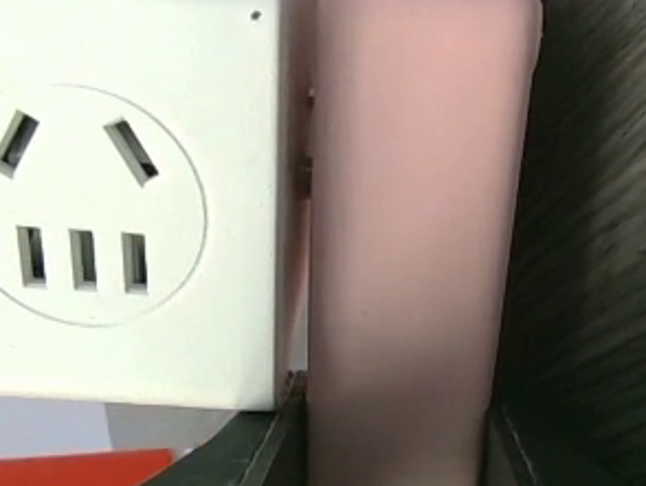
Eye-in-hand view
The spot at pixel (352, 240) is how far from the camera, in m? Answer in JSON.
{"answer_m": 0.116}
The white cube adapter seen at (62, 161) is how far from the camera, in m? Answer in JSON.
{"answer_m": 0.107}
The spot at pixel (403, 82) is how far from the camera, in m? Answer in JSON.
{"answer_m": 0.108}
The spot at pixel (212, 126) is how far from the camera, in m? Answer in JSON.
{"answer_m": 0.104}
The spot at pixel (212, 106) is how far from the camera, in m? Answer in JSON.
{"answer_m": 0.103}
The spot at pixel (304, 249) is how far from the camera, in m? Answer in JSON.
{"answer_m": 0.129}
Can you tell how far the spot at pixel (249, 49) is from the camera, in m? Answer in JSON.
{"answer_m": 0.100}
